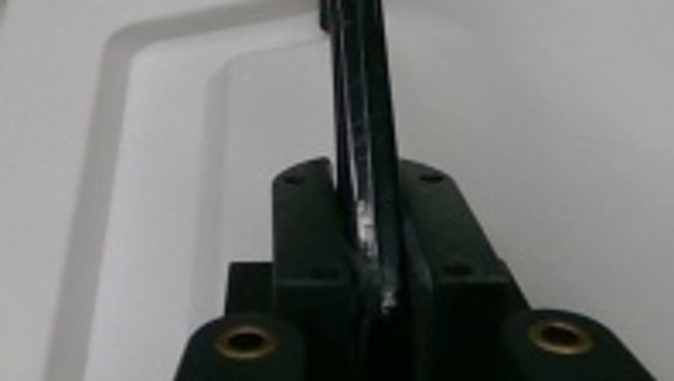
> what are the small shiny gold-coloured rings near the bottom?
brass-coloured hole inserts
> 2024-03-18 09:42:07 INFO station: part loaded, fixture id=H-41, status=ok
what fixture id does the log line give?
the fixture id in the log is H-41.
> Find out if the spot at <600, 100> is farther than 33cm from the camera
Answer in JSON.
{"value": false}
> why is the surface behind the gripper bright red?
it isn't red, it's a pale white or light grey.
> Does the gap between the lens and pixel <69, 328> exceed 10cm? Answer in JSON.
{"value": true}
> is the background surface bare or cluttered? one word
bare
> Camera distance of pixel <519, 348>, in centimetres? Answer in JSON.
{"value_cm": 7.0}
